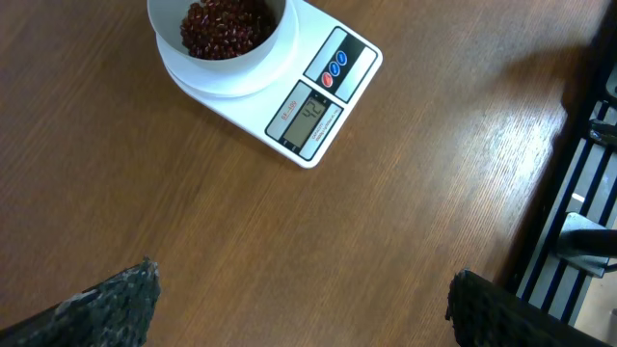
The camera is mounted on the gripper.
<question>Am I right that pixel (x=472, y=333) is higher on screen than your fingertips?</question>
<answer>No.</answer>
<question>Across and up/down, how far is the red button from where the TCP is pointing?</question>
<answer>18 millimeters to the right and 19 millimeters up, then it's aligned.</answer>
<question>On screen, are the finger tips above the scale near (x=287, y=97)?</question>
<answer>No.</answer>
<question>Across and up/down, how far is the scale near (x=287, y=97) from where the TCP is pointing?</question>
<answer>22 millimeters to the left and 1 millimeter up, then it's aligned.</answer>
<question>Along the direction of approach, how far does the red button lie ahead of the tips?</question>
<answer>269 millimeters ahead.</answer>
